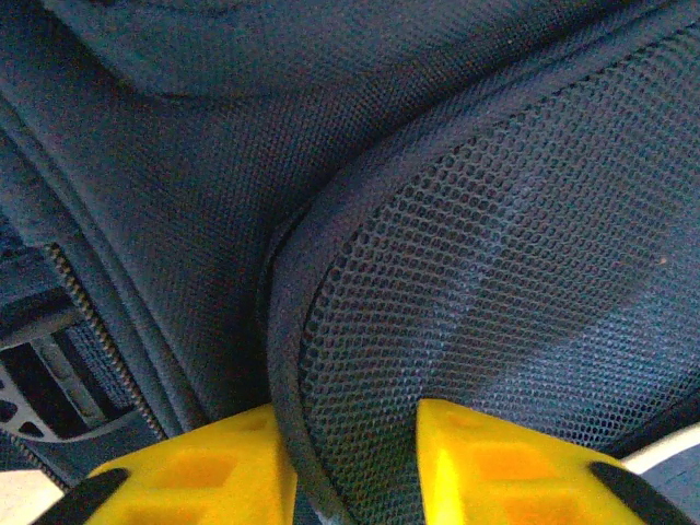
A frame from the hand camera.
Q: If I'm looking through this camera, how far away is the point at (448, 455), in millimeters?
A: approx. 68 mm
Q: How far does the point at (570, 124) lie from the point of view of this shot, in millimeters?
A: approx. 77 mm
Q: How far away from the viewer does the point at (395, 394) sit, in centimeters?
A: approx. 8.5 cm
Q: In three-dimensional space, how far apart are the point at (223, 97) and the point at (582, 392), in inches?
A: approx. 4.0 in
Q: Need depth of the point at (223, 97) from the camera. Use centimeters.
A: approx. 7.4 cm
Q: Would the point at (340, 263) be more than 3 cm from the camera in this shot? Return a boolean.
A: true
